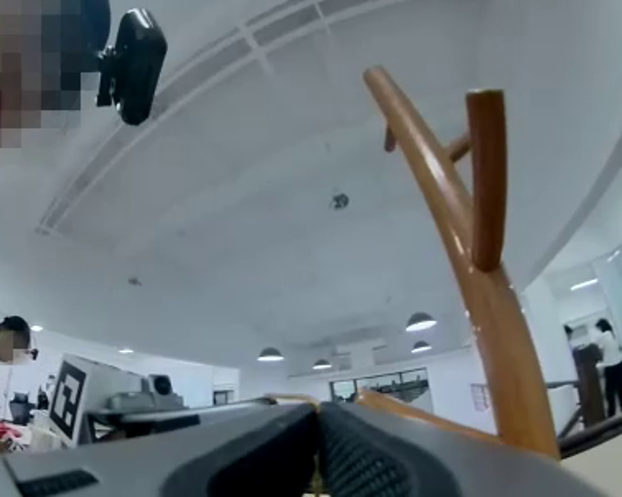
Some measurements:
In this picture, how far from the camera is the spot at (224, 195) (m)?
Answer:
3.03 m
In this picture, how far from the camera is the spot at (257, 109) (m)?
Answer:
2.20 m
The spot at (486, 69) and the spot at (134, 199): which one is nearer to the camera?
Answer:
the spot at (486, 69)
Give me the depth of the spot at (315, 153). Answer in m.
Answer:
2.67 m
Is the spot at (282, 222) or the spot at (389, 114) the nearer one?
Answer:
the spot at (389, 114)
